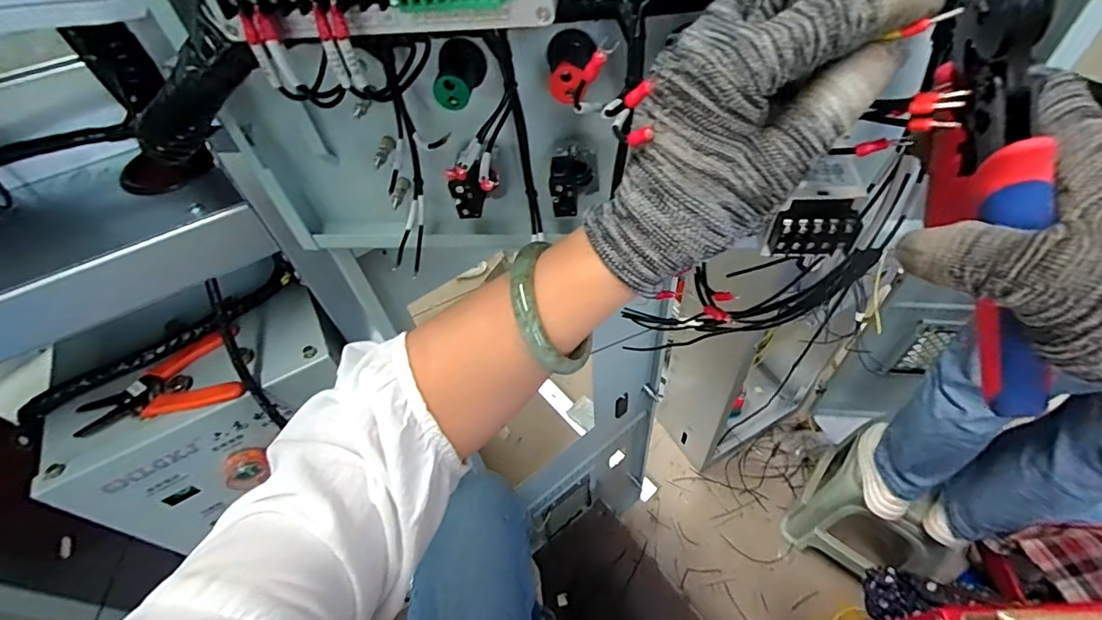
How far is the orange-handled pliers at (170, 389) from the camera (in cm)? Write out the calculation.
Edges: (73, 434), (246, 390)
Physical size across the line of sight ~ 17.7 cm
Size in the image = sqrt((246 - 73)**2 + (434 - 390)**2) = 179 px
Focal length ~ 500 px
Depth = focal length * physical size / size in the image = 500 * 17.7 / 179 = 49.4 cm
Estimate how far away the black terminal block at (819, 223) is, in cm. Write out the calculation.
Edges: (770, 228), (861, 226)
Physical size across the line of sight ~ 5.2 cm
Size in the image = sqrt((861 - 770)**2 + (228 - 226)**2) = 91 px
Depth = focal length * physical size / size in the image = 500 * 5.2 / 91 = 28.6 cm
